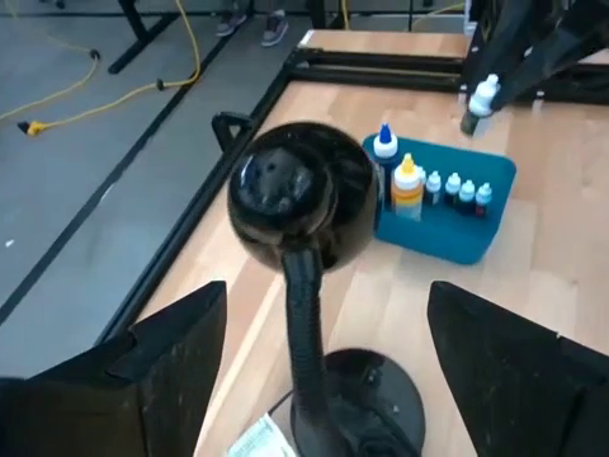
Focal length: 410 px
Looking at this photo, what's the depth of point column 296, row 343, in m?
Approx. 0.239 m.

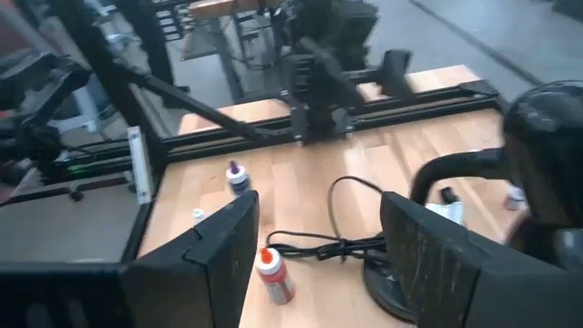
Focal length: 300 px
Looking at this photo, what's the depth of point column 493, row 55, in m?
Approx. 2.336 m.

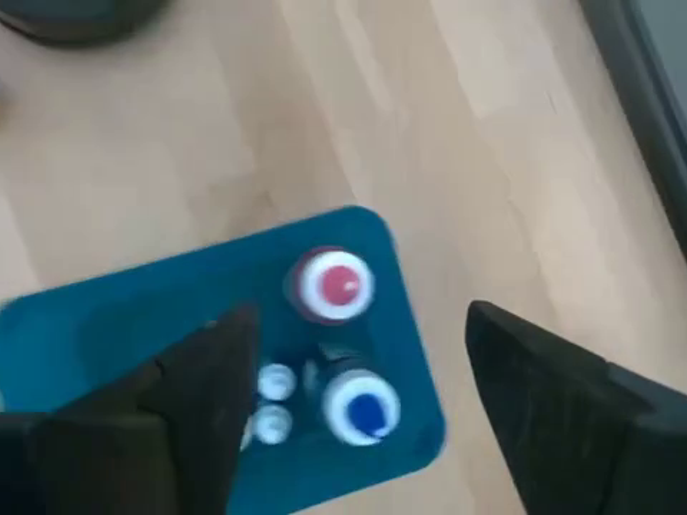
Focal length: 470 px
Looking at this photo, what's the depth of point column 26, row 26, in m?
Approx. 0.242 m.

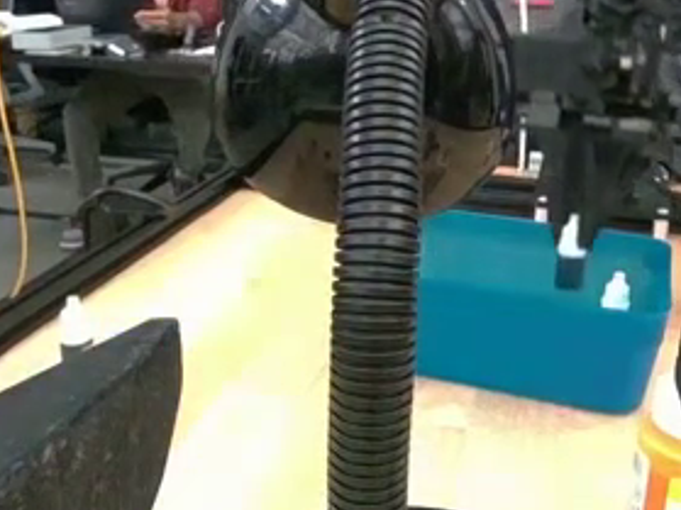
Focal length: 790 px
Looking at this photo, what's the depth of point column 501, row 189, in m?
Approx. 0.813 m.

